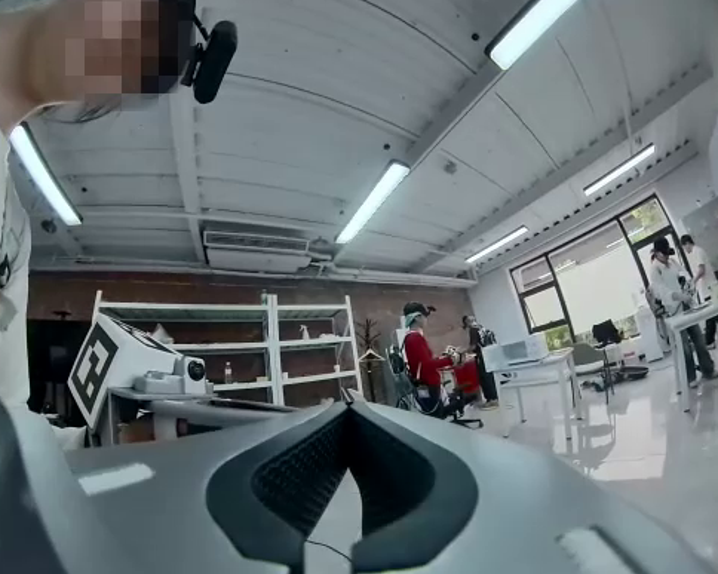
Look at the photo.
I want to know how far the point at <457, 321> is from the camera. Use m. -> Approx. 4.941 m.
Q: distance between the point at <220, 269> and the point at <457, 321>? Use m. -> Approx. 4.822 m.
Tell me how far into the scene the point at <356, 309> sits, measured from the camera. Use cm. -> Approx. 379.0 cm.
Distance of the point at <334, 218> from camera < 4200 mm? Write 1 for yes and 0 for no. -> 1
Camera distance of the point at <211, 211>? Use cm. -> Approx. 223.0 cm.
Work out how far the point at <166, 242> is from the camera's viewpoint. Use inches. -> Approx. 97.4 in.
